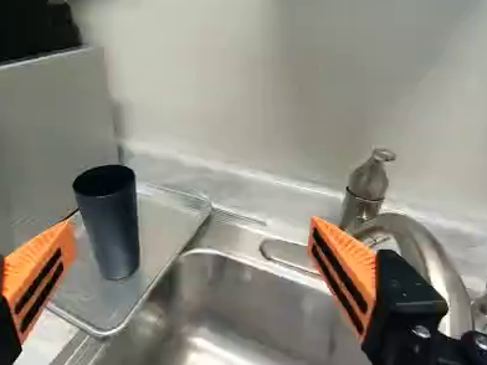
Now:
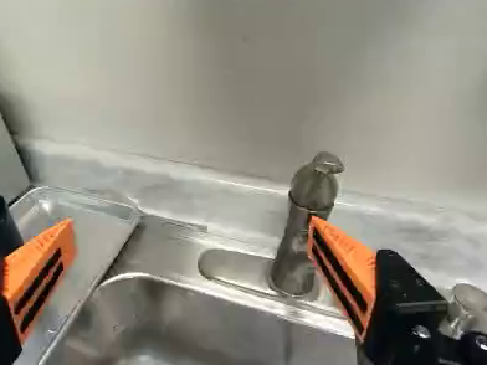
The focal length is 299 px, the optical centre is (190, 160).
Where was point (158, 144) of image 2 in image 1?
[232, 149]
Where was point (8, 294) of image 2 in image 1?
on the gripper
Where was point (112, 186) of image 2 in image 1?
[190, 182]
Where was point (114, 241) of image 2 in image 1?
[187, 228]
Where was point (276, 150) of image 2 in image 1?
[334, 160]
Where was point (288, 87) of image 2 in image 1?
[349, 108]
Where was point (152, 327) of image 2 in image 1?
[215, 300]
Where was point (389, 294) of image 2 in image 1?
on the gripper
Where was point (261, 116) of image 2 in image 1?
[324, 130]
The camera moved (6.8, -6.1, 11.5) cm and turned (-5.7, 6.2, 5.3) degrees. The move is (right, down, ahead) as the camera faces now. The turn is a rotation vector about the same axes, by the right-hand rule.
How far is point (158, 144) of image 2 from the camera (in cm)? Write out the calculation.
Same point in image 1: (232, 149)
Lens distortion: small
With the camera's turn undone = (232, 149) rotated by (5.7, -6.2, -5.3) degrees = (197, 117)
Disparity in x = 197 − 158 = 39 px
Pixels from centre = 197 − 190 = 7 px
Depth = (focal length × move right − pixels from centre × move ahead) / disparity = (299 × 6.8 − 7 × 11.5) / 39 = (2033.2 − 80.5) / 39 = 1952.7 / 39 = 50.1 cm
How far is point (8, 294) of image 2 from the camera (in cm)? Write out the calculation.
Same point in image 1: it moves with the camera, so can't triangulate
Depth by eye ≈ 11.9 cm
